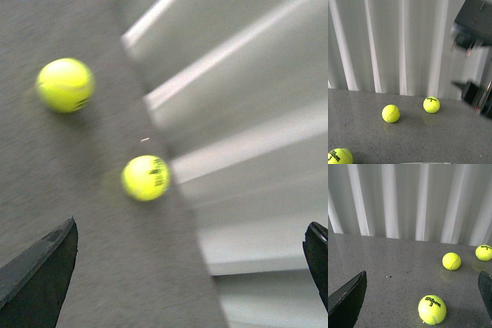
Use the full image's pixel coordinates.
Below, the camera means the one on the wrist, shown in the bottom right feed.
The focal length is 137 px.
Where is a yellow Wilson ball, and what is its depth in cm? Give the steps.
Location: (432, 310)
Edges: (422, 319), (441, 299)
Apparent size = √((441 - 422)² + (319 - 299)²) = 28 px
True size ≈ 6.8 cm
Depth = focal length × true size / apparent size = 137 × 6.8 / 28 = 33.3 cm
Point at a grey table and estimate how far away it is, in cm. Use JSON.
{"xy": [385, 267], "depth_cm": 53.5}
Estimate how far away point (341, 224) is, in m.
0.755
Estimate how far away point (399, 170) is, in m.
0.554
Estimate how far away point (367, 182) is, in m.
0.606
